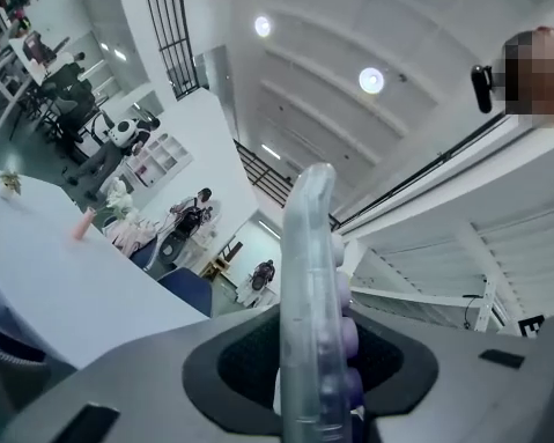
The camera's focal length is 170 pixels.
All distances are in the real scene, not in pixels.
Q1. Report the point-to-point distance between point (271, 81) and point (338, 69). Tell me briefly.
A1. Close to 9.2 feet.

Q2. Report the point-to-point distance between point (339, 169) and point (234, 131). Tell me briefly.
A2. Close to 15.8 feet.

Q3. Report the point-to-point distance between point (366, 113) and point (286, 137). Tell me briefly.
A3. Close to 12.4 feet.

